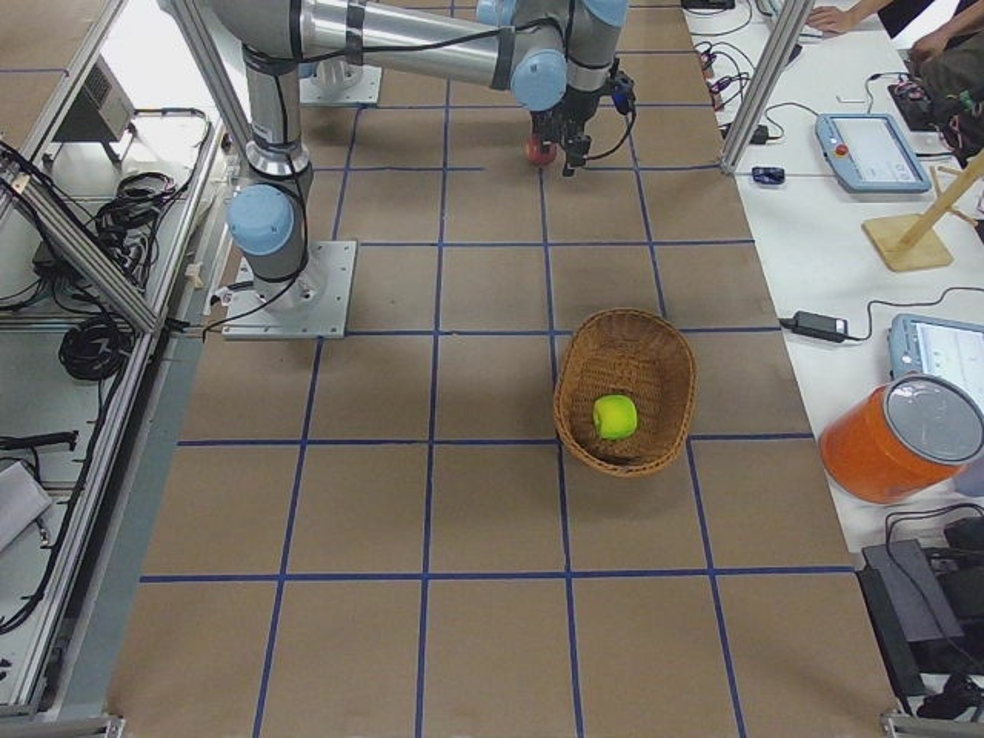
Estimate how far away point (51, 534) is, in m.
1.63
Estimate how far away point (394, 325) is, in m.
1.19
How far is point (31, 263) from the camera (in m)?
2.08
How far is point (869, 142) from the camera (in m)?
1.54
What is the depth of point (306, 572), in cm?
95.2
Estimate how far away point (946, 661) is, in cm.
89.0
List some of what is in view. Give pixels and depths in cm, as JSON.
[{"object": "wooden stand", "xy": [917, 240], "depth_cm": 136.3}, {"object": "black power brick", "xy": [811, 325], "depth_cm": 125.2}, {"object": "small blue black device", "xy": [760, 174], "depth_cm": 149.6}]
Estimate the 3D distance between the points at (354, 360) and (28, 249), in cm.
182.0
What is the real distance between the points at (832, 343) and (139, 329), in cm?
209.7
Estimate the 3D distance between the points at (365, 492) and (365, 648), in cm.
25.2
